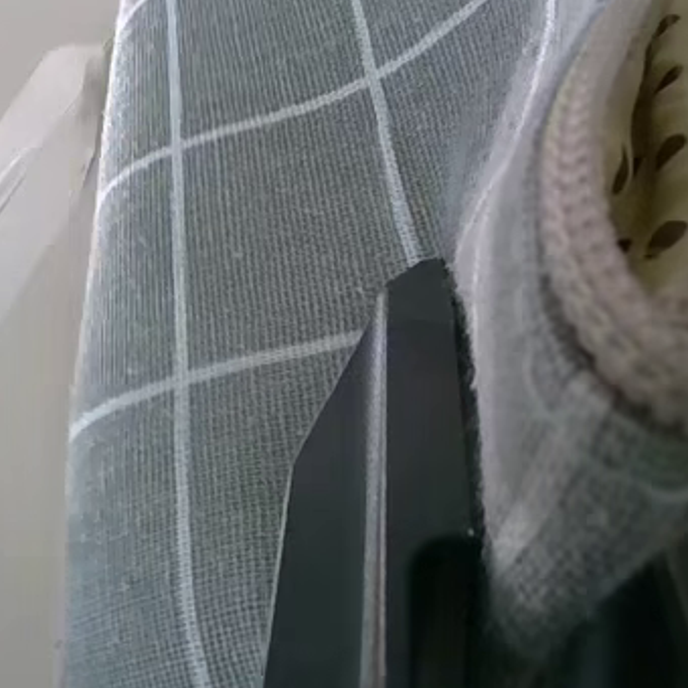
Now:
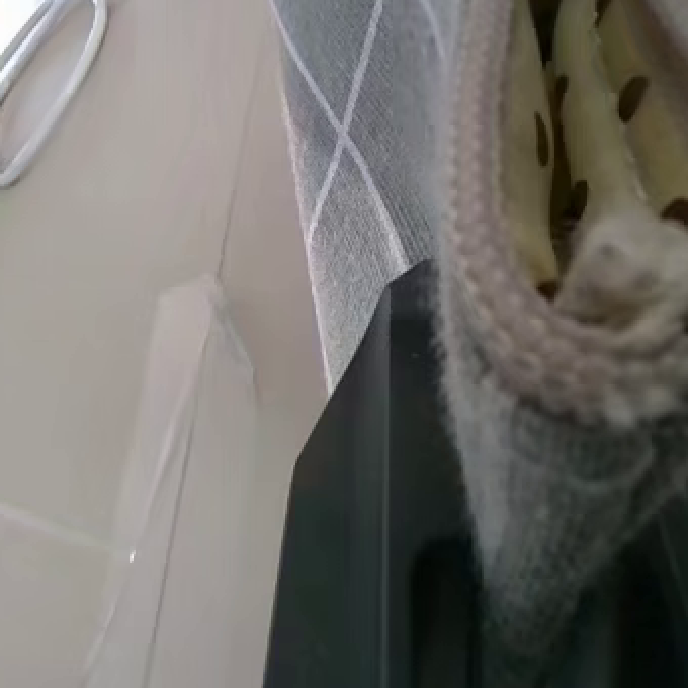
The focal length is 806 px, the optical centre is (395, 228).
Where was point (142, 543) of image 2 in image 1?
out of view
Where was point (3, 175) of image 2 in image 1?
out of view
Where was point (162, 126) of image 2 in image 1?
out of view
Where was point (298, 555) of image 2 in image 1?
on the gripper
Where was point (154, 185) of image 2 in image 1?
out of view
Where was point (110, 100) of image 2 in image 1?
out of view
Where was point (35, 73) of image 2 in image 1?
out of view
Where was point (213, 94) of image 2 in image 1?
out of view
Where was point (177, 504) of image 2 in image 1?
out of view
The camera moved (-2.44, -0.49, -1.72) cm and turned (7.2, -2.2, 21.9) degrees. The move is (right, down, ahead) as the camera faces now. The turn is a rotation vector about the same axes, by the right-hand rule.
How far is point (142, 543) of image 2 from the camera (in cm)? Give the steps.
Match in image 1: out of view, so can't triangulate
Depth: about 20.7 cm
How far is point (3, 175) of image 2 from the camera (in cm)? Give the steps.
Match in image 1: out of view, so can't triangulate
Depth: about 42.4 cm
